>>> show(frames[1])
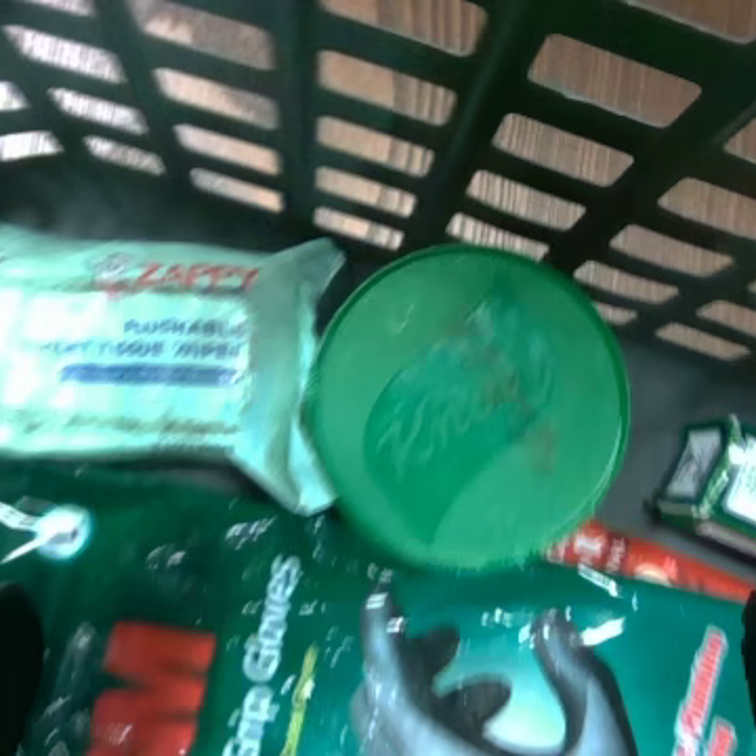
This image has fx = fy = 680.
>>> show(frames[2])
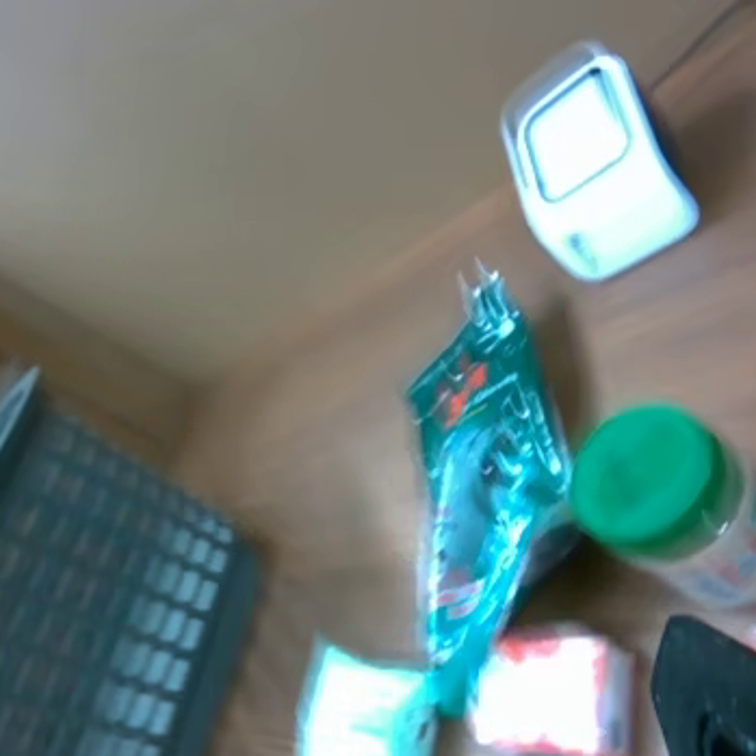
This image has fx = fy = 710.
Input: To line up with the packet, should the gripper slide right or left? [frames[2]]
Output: right
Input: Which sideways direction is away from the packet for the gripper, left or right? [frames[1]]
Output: right
